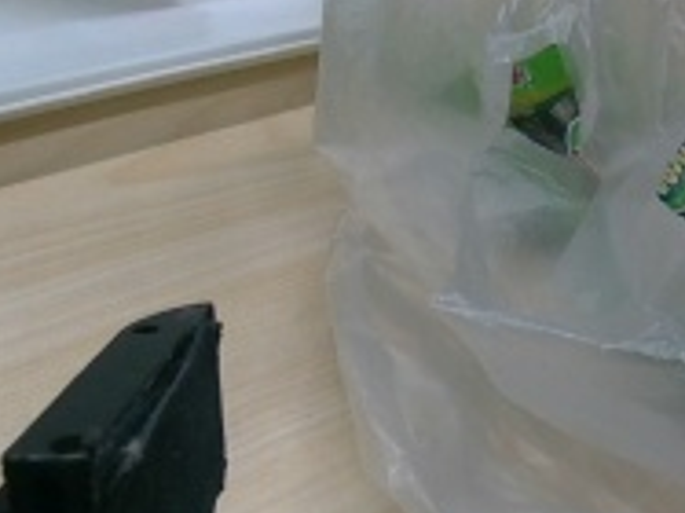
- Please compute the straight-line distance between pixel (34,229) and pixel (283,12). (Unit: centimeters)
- 15.5 cm
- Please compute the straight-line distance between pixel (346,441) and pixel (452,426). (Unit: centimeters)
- 2.7 cm
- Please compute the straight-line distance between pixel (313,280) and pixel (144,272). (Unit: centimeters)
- 4.8 cm
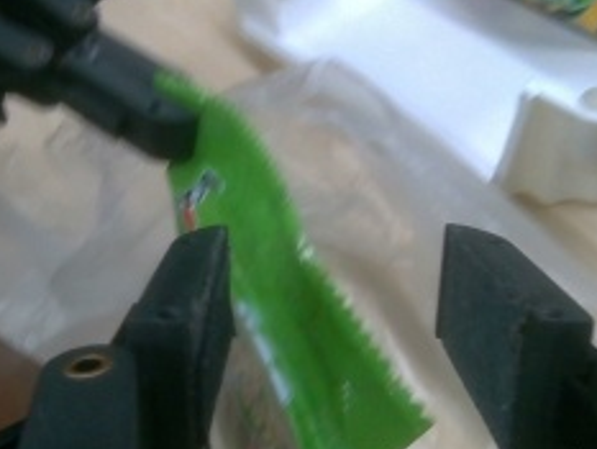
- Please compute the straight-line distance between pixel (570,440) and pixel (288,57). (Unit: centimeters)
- 30.7 cm
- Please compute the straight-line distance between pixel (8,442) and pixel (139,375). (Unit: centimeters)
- 1.6 cm
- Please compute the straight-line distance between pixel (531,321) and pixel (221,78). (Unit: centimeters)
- 35.2 cm
